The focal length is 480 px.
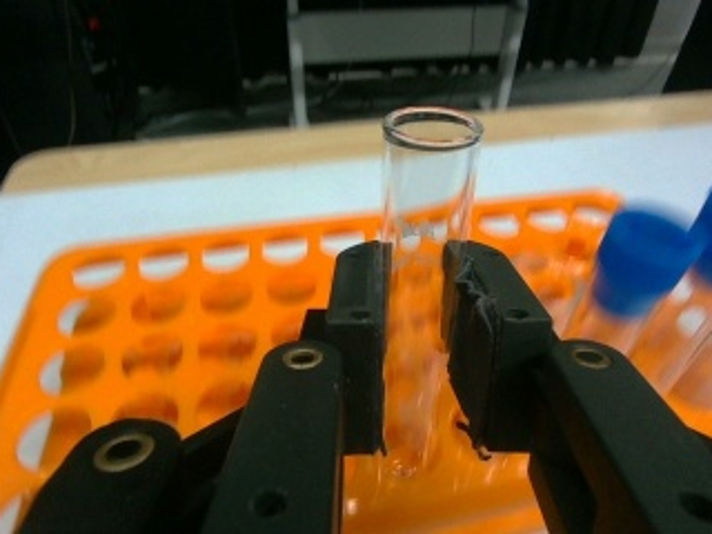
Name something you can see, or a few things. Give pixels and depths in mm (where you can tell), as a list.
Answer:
- clear uncapped test tube (430, 190)
- orange rack (176, 334): 156 mm

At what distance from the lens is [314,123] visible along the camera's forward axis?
1.744 meters

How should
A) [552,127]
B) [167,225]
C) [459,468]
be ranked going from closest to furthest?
[459,468], [167,225], [552,127]

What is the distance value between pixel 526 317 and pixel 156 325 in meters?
0.124

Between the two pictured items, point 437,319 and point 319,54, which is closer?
point 437,319

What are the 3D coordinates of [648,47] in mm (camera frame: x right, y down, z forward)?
(1451, -1087, 2329)

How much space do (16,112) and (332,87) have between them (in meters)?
1.135

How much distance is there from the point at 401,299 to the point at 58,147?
4.481 ft

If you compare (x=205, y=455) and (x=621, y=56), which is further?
(x=621, y=56)

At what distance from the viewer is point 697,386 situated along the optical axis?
0.132m

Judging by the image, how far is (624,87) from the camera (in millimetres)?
2095

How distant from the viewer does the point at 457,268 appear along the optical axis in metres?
0.083

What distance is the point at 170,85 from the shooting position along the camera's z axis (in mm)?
1692

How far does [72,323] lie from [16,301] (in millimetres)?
93

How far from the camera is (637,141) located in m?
0.371

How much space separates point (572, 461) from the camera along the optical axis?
6.5cm

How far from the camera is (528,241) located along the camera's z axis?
0.194 meters

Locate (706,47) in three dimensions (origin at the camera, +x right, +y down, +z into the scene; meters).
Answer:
(0.922, -0.577, 1.231)
